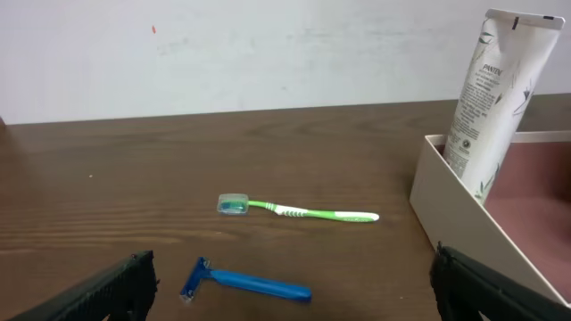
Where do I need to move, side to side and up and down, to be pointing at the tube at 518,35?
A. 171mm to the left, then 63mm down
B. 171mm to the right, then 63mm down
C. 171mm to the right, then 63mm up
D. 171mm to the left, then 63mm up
C. 171mm to the right, then 63mm up
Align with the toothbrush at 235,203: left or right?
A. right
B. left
B. left
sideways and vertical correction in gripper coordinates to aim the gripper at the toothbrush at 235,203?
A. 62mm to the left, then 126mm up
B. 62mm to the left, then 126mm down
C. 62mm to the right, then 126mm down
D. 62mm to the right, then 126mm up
B. 62mm to the left, then 126mm down
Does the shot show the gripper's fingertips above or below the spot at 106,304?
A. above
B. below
A. above
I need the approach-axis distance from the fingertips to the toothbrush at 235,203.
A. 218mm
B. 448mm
A. 218mm
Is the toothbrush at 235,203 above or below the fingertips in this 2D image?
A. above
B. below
A. above
